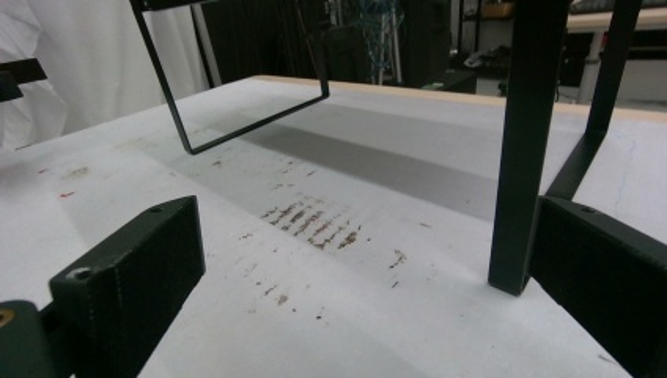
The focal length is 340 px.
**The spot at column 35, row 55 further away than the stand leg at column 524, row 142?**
Yes.

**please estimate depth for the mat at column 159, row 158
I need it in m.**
Around 0.361 metres.

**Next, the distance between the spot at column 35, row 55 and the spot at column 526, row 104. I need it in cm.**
About 183.6 centimetres, straight-line.

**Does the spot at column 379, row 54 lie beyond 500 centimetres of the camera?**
No.

